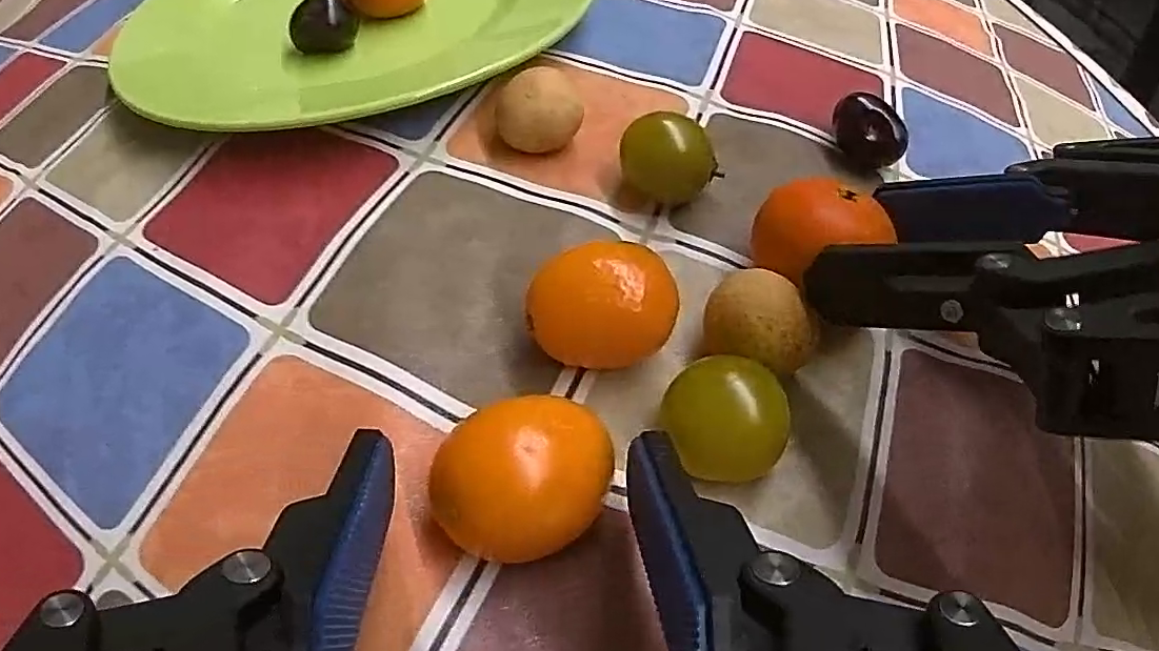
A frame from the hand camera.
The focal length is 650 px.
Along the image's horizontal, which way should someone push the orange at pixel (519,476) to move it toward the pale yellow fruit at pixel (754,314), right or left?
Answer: right
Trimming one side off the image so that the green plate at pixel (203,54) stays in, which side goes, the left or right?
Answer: right
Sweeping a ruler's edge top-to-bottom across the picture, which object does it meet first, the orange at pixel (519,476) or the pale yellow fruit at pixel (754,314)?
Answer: the pale yellow fruit
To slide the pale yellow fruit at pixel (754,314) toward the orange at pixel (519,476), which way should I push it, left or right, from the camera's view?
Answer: left
